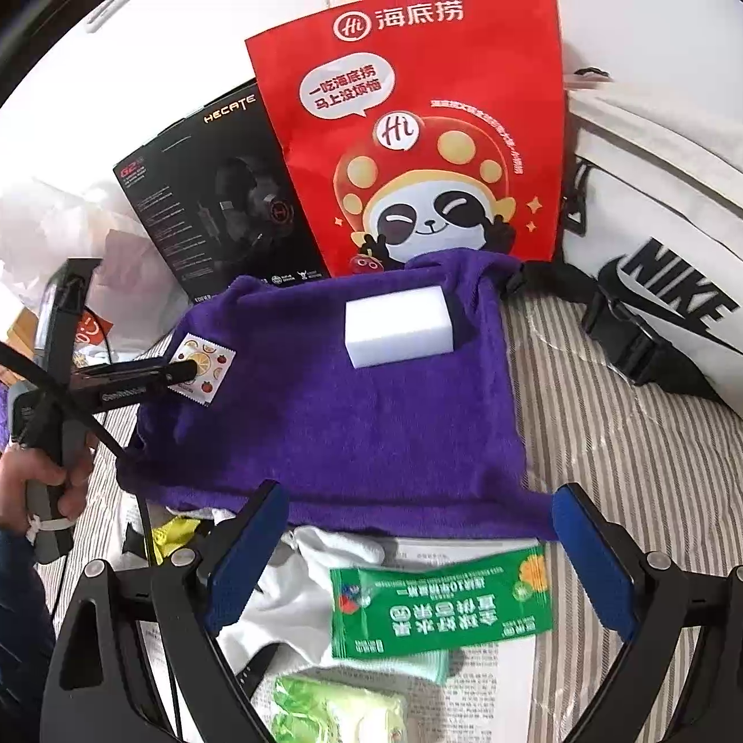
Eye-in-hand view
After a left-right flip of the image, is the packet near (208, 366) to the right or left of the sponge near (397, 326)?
Right.
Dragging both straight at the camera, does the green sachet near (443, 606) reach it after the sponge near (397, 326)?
No.
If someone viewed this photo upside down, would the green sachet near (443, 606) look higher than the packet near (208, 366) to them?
Yes.
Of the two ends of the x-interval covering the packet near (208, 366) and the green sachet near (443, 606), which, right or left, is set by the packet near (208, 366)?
Left.
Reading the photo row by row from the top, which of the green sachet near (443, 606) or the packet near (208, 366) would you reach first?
The packet.
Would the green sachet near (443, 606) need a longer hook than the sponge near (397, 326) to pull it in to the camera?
No.
